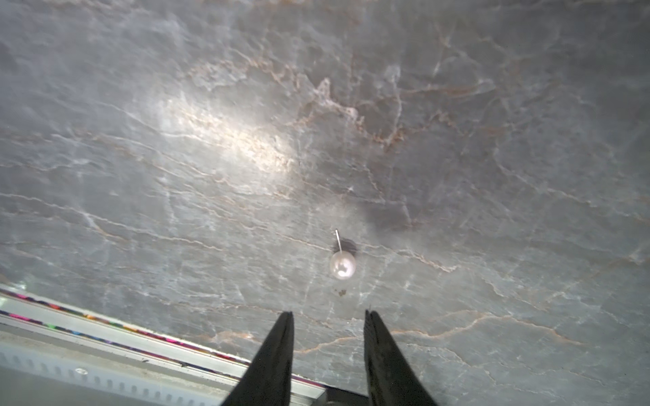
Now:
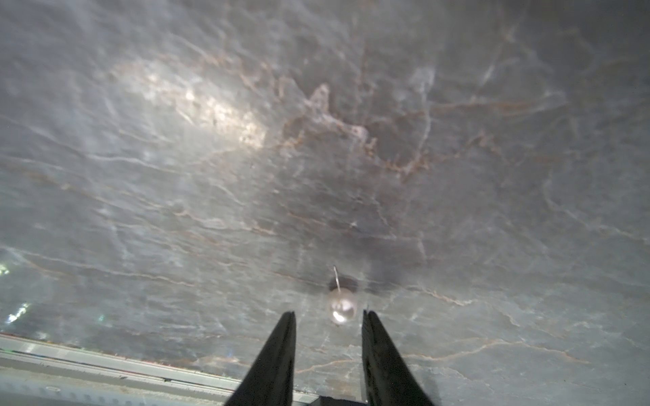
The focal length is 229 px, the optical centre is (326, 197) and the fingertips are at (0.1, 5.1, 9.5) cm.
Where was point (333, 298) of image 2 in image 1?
[336, 263]
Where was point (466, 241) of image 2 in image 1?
[442, 205]
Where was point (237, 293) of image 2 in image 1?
[256, 258]
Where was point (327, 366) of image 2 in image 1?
[332, 345]
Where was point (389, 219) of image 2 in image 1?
[378, 184]
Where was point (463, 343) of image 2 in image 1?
[456, 317]
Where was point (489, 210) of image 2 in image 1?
[455, 175]
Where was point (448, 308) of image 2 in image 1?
[436, 275]
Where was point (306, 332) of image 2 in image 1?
[313, 302]
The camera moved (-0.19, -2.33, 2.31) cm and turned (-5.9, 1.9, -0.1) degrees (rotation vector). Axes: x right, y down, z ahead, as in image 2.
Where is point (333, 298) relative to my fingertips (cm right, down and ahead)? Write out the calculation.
Same point in image 1: (336, 263)
Lens distortion: small
With the camera's turn undone = (336, 263) rotated by (5.9, -1.9, 0.1) degrees = (328, 238)
Shift in y = 238 - 298 = -60 px
Pixels from centre = 238 - 197 = 41 px
Depth = (focal length * move down - pixels from centre * move ahead) / shift = (229 * (-2.33) - 41 * 2.31) / (-60) = (-533.57 - 94.71) / (-60) = -628.28 / (-60) = 10.5 cm
Right of the camera: about 0.3 cm
Down from the camera: about 4.3 cm
Offset = (right, down, depth) - fingertips = (0.3, 4.3, 10.5) - (0.1, 5.1, 9.5) = (0.2, -0.8, 1.0) cm
Between the fingers? maybe
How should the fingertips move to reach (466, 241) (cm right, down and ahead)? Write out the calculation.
Same point in image 1: (442, 205)
Lens distortion: small
With the camera's turn undone = (442, 205) rotated by (5.9, -1.9, 0.1) degrees = (433, 182)
Shift in y = 182 - 241 = -59 px
Pixels from centre = 182 - 197 = -15 px
Depth = (focal length * move down - pixels from centre * move ahead) / shift = (229 * (-2.33) - (-15) * 2.31) / (-59) = (-533.57 - (-34.65)) / (-59) = -498.92 / (-59) = 8.5 cm
Right of the camera = (x - centre x) * depth / focal length = (466 - 326) * 8.5 / 229 = 5.2 cm
Down from the camera = (y - centre y) * depth / focal length = (241 - 197) * 8.5 / 229 = 1.6 cm
Offset = (right, down, depth) - fingertips = (5.2, 1.6, 8.5) - (0.1, 5.1, 9.5) = (5.1, -3.5, -1.0) cm
Between the fingers? no
